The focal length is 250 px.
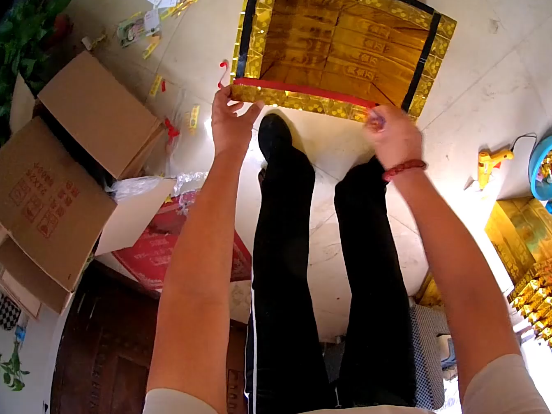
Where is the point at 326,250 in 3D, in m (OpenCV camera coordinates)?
(0.216, 0.190, 1.074)

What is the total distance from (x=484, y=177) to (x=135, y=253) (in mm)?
1754

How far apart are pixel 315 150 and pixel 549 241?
1036 millimetres

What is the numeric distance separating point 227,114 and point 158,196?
449 mm

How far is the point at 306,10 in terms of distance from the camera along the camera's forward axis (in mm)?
508

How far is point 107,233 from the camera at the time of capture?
67.3cm

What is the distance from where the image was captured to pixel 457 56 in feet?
1.71

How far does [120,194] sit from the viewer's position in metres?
0.59

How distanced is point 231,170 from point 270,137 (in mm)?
388

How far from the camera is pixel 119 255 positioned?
1318 mm

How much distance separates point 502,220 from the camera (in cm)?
76.8

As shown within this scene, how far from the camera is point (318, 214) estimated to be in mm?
971

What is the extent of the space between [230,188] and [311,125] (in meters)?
0.49

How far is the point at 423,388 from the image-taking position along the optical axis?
1.272ft

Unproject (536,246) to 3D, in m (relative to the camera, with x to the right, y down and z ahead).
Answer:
(1.004, 0.140, 0.579)

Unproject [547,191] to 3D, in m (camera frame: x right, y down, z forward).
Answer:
(1.208, -0.103, 0.634)

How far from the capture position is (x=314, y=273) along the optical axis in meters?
1.21
